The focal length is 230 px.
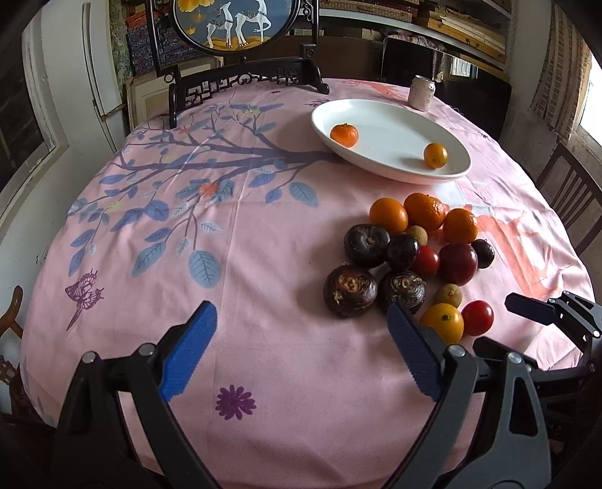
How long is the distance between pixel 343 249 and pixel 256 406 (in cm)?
14.5

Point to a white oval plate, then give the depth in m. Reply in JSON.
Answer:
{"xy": [387, 112], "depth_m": 0.376}

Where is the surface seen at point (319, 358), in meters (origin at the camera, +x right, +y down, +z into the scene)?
(0.012, 0.082, 0.143)

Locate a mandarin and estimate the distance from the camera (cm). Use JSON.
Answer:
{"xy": [344, 134], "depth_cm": 27.8}

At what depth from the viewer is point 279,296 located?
17.3cm

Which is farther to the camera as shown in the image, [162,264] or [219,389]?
[162,264]

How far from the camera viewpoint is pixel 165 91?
95.6 centimetres

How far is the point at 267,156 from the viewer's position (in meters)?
0.294

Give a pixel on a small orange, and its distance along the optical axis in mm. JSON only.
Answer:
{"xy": [435, 155], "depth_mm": 261}

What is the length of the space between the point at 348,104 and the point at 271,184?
0.806 feet

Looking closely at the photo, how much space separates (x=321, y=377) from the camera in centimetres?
13.3

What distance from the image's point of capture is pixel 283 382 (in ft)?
0.429

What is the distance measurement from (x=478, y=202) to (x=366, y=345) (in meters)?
0.259

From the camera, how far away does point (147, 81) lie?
890 mm

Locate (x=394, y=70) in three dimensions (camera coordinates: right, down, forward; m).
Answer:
(1.090, -1.963, 2.019)

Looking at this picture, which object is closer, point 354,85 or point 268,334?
point 268,334

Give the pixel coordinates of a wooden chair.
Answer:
[567,203]

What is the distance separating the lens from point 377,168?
0.238 m

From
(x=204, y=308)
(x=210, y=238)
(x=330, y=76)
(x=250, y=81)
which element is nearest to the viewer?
(x=204, y=308)

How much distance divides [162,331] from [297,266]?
124 mm

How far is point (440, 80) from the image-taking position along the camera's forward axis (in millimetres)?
1834
